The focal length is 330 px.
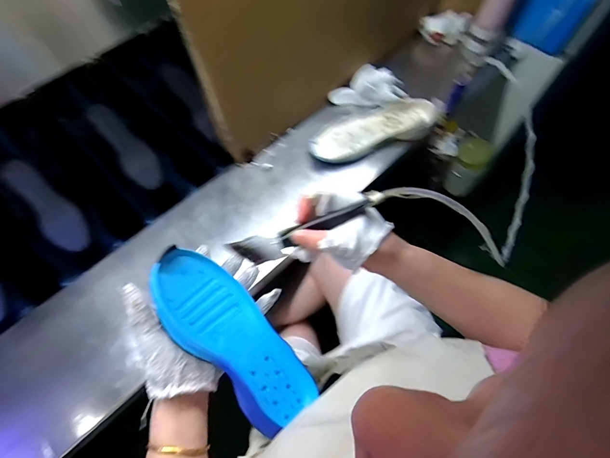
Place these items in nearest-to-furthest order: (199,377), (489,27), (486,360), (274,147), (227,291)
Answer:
(486,360) → (199,377) → (227,291) → (274,147) → (489,27)

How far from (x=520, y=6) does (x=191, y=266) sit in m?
0.996

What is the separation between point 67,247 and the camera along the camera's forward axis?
0.698m

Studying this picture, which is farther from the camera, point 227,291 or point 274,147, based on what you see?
point 274,147

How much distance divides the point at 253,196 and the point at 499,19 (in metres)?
0.769

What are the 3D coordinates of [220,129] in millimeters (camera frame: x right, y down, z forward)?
(-157, -183, 619)

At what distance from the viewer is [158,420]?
34.0 cm

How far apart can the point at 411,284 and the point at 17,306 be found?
76.4cm

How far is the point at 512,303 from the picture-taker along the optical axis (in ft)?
1.172

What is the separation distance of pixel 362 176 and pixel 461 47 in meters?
0.524

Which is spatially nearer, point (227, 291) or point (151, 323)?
point (151, 323)

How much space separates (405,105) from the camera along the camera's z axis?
2.495 feet

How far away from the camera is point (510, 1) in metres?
0.794

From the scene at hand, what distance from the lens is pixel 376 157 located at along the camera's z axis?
28.65 inches

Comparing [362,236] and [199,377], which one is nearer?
[362,236]

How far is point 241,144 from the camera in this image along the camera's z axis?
2.341ft

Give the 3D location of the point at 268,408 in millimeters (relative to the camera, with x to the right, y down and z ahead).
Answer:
(-39, 193, 361)

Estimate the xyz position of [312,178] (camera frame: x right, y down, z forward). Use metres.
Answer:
(0.016, -0.110, 0.722)

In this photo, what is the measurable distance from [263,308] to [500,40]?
37.06 inches

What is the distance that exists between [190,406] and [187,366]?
43mm

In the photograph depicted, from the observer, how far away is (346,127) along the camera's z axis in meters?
0.745

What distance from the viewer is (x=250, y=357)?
0.383m

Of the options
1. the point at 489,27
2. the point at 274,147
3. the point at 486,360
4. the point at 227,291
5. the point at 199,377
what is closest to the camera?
the point at 486,360
